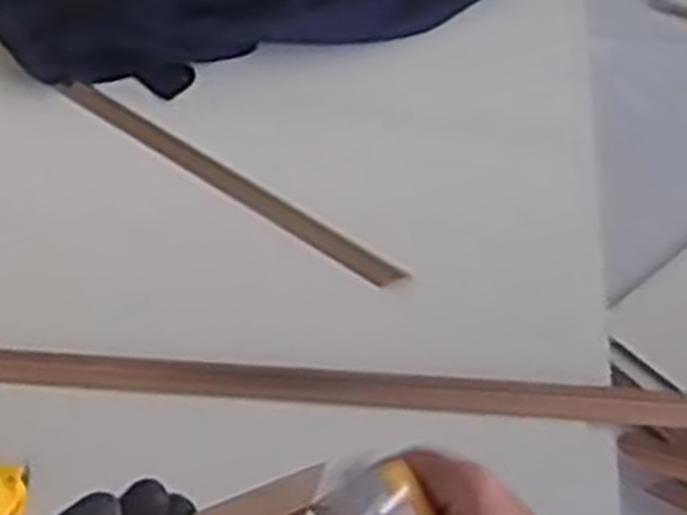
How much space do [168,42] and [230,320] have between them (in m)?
0.301

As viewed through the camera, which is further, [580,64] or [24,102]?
[580,64]

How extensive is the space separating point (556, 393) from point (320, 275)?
0.194 metres

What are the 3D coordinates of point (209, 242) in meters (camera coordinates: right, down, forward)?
(-0.106, -0.012, 0.887)

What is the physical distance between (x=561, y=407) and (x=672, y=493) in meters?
0.144

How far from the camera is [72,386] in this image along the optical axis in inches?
33.61

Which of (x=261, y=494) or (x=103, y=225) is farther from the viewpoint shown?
(x=103, y=225)

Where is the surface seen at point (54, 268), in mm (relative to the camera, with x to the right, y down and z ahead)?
(-230, 7, 882)

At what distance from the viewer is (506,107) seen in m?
1.031

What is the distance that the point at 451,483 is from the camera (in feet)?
1.356

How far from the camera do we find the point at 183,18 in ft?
3.399

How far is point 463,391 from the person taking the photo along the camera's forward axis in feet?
2.831

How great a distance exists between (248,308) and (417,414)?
14.8cm

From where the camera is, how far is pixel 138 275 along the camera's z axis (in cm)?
87.8

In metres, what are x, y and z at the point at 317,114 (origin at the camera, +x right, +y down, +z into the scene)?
(-0.027, -0.125, 1.028)

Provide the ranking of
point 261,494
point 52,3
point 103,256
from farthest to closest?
point 52,3
point 103,256
point 261,494

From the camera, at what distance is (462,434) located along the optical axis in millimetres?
844

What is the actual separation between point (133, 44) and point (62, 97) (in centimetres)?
8.9

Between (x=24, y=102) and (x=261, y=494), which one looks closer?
(x=261, y=494)

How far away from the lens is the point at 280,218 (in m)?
0.940

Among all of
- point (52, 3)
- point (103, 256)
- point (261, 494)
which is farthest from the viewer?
point (52, 3)

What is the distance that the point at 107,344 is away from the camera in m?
0.860

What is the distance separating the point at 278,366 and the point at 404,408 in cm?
9.8
